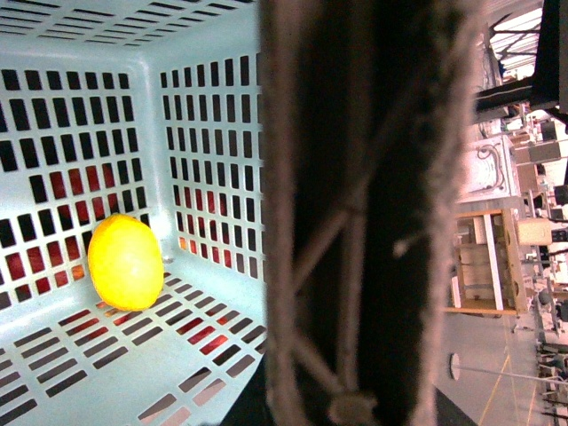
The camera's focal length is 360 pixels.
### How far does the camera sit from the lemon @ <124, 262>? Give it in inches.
11.1in

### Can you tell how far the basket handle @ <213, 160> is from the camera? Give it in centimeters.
29.1cm

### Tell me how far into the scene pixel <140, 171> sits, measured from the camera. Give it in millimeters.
322mm

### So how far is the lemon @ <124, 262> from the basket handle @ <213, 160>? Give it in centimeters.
10.8cm

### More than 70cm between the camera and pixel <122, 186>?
No

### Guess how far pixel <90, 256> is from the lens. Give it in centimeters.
28.3cm

